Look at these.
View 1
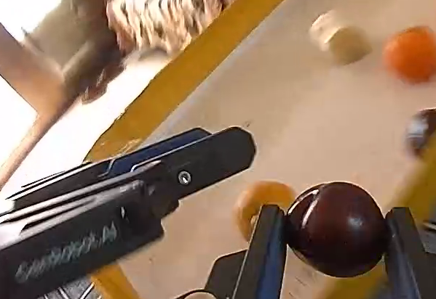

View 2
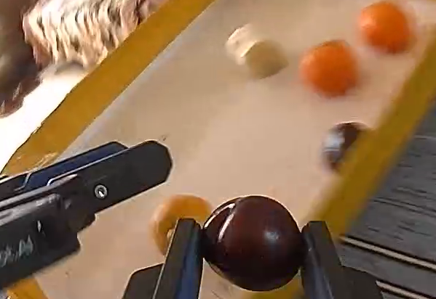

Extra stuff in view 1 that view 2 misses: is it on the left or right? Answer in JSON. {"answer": "left"}
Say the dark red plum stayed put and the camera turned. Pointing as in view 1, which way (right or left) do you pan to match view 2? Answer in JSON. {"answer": "right"}
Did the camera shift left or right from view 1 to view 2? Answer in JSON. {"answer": "right"}
